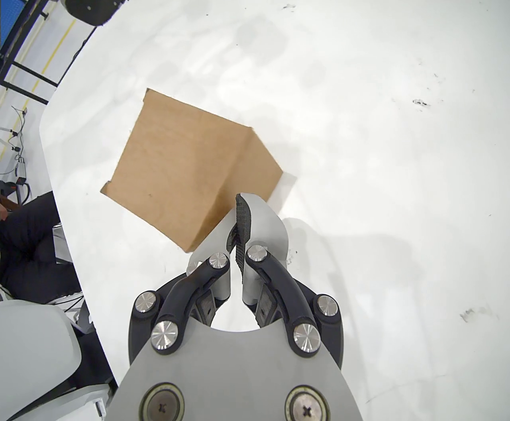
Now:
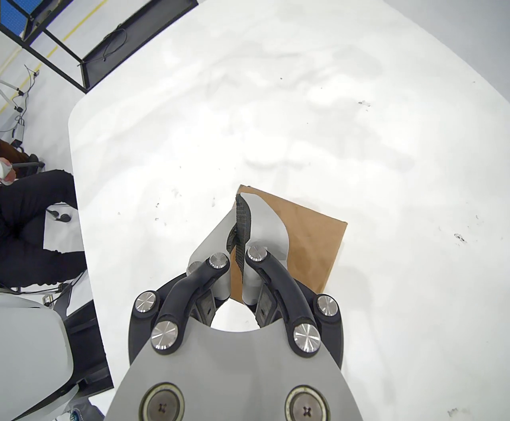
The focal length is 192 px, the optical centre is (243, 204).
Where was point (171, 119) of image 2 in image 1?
[117, 93]
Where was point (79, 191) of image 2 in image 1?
[53, 189]
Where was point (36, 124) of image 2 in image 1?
[35, 158]
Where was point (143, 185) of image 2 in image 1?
[102, 163]
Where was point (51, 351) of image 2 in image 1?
[55, 343]
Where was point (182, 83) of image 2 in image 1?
[122, 58]
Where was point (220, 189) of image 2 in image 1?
hidden
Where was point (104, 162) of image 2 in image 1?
[69, 155]
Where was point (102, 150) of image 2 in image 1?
[67, 145]
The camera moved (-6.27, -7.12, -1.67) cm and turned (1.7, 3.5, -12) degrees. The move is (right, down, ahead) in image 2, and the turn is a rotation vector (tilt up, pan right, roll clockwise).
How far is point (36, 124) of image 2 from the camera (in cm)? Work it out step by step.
Match in image 1: (35, 158)
Lens distortion: too large to triangulate
Estimated depth ≈ 194.3 cm
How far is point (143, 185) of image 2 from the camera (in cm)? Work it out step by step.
Match in image 1: (102, 163)
Lens distortion: small
Corrected for the turn = (102, 163) rotated by (-1.7, -3.5, 12) degrees = (96, 136)
Shift in y = 136 - 185 = -49 px
Pixels from centre = 136 - 204 = -68 px
Depth = (focal length * move down - pixels from centre * move ahead) / shift = (192 * (-7.12) - (-68) * (-1.67)) / (-49) = (-1367.04 - 113.56) / (-49) = -1480.6 / (-49) = 30.2 cm
